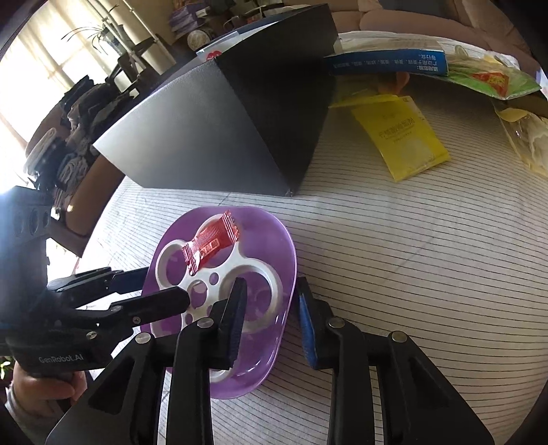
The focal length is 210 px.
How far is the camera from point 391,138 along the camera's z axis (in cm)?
13.0

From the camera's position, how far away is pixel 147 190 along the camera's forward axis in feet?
0.93

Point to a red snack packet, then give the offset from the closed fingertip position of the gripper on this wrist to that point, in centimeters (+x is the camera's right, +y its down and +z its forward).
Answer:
[211, 245], offset (-3.9, -2.4, 0.5)

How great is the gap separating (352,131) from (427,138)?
2.73 inches

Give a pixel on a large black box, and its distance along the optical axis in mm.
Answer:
(240,116), 108 mm

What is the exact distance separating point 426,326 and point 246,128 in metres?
0.15

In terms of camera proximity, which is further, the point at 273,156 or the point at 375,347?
the point at 273,156

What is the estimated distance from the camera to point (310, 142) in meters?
0.17

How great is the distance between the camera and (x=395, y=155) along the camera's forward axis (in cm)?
12.7

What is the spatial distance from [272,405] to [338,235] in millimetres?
115

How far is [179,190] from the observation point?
23.5 centimetres

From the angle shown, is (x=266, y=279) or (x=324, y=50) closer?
(x=266, y=279)

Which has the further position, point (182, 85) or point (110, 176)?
point (110, 176)

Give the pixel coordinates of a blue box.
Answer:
(387, 62)

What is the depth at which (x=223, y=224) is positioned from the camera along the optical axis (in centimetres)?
13.6

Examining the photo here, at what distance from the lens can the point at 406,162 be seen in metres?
0.12

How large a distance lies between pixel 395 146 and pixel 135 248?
0.954 feet

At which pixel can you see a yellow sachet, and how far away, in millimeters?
[401,134], 126 millimeters

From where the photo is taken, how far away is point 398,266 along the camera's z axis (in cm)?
10.3

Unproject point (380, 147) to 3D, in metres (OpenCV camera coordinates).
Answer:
(0.083, -0.060, 0.135)

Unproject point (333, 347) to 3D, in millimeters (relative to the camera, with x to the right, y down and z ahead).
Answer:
(24, 46, 67)

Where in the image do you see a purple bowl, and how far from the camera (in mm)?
(274, 240), 126 mm
